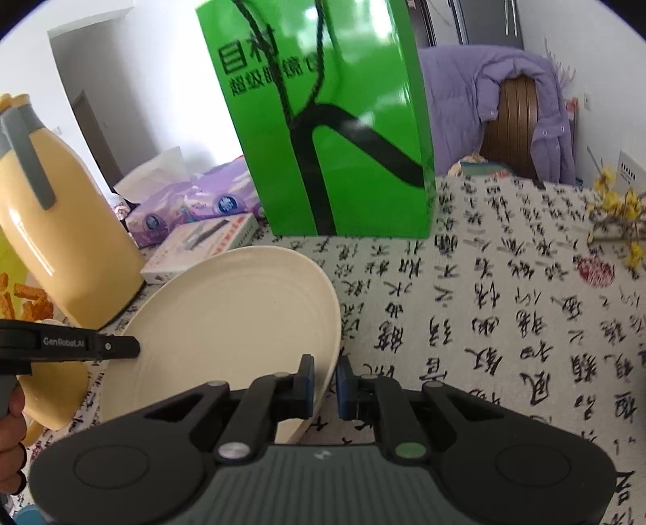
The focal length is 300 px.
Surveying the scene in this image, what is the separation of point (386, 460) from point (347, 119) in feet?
0.789

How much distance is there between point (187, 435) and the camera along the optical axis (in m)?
0.057

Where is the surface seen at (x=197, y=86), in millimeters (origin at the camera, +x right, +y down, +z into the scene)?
(-1221, -1977, 2205)

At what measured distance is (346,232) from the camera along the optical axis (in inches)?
11.80

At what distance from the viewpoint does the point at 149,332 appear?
0.690 ft

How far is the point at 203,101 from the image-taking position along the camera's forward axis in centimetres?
231.8

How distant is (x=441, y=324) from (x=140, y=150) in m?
4.054

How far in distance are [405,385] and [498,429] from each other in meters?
0.120

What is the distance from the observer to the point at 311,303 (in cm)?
18.2

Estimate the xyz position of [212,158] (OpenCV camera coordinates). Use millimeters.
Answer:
(-1189, -1408, 2806)

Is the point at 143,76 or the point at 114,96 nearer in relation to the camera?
the point at 143,76

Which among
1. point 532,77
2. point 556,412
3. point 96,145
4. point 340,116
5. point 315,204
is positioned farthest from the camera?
point 96,145

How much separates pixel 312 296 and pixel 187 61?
3.143 m

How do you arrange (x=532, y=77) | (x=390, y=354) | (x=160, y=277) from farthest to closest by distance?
(x=532, y=77), (x=160, y=277), (x=390, y=354)

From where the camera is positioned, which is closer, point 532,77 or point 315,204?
point 315,204

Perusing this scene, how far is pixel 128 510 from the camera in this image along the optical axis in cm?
3.2

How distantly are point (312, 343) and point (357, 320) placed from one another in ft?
0.202

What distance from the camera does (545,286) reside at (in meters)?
0.191

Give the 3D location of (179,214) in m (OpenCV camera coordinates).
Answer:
(-0.207, -0.110, 0.382)

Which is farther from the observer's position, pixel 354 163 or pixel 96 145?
pixel 96 145

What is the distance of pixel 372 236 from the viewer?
0.953ft

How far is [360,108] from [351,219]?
10.9 centimetres

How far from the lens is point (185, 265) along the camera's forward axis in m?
0.307
